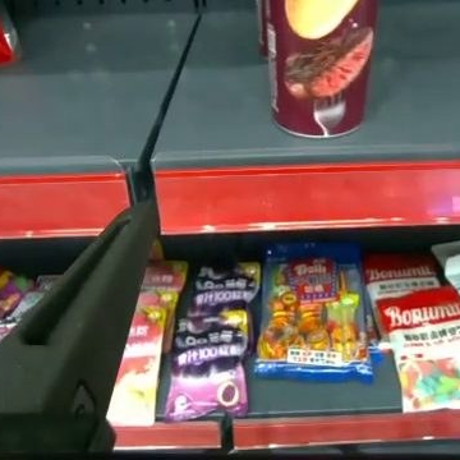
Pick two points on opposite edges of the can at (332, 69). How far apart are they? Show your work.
Real span: about 6.1 cm
Edges: (270, 69), (369, 69)
Span in pixels = 369 - 270 = 99 px
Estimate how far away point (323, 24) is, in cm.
22.6
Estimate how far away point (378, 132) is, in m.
0.273
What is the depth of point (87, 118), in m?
0.305
